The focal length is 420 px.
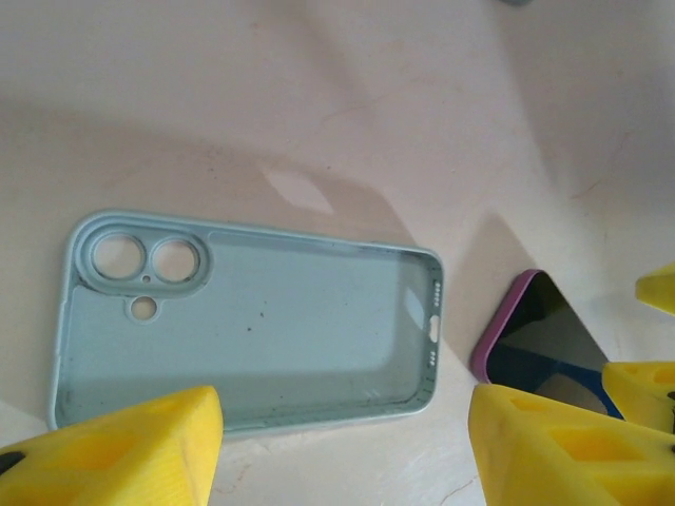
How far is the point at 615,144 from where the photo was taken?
0.282 meters

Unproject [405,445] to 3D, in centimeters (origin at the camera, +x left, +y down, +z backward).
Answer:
(-3.1, 9.0, -19.2)

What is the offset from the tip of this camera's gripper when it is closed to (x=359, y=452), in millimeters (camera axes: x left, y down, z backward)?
(-8, 53, -86)

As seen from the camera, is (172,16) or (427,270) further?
(427,270)

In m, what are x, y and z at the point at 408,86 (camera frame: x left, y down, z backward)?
(-0.034, -0.079, -0.196)

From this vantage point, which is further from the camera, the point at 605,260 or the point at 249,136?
the point at 605,260

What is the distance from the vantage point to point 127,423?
0.239ft

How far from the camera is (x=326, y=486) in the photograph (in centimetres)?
17.2

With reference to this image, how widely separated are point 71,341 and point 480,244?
0.184m

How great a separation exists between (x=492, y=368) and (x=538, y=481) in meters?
0.157

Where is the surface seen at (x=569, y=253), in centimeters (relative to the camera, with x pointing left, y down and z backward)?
(-14.3, 0.1, -25.5)

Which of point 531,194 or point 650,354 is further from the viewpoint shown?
point 650,354

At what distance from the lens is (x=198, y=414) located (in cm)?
8.1

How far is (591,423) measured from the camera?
70 mm

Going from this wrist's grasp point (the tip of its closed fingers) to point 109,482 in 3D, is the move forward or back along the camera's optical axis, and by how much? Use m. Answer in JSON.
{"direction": "back", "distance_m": 0.037}

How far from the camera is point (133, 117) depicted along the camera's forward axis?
139 millimetres

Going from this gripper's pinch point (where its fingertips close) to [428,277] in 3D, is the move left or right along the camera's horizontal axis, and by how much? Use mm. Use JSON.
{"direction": "right", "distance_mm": 42}

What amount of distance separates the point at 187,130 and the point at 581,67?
0.253m

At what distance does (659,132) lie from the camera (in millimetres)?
312

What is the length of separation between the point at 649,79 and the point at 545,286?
7.91 inches

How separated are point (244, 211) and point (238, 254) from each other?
1.7cm

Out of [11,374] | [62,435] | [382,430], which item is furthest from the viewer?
[382,430]

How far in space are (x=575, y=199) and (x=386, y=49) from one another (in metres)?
0.157

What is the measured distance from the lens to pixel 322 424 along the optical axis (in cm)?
16.8

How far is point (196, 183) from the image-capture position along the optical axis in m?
0.149

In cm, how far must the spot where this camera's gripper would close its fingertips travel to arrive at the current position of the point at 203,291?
7.6

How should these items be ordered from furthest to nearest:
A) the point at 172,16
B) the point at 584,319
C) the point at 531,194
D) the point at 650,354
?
the point at 650,354 → the point at 584,319 → the point at 531,194 → the point at 172,16
